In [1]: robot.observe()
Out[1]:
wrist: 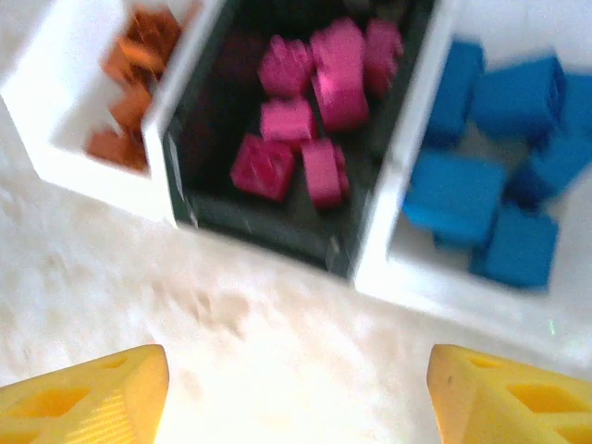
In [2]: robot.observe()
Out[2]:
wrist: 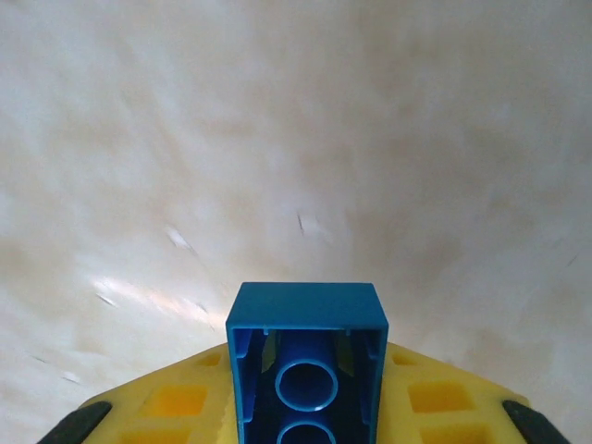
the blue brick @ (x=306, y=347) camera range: 2.9 in.
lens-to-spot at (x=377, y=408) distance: 2.4 in.
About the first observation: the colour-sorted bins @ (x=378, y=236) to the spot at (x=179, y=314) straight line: 6.1 in.
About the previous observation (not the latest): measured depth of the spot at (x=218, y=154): 9.5 in.
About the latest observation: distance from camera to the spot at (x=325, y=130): 5.1 in.
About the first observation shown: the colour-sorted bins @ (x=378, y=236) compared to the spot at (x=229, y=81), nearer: The colour-sorted bins @ (x=378, y=236).
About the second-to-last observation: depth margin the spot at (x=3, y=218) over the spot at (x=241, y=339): 2.3 in.
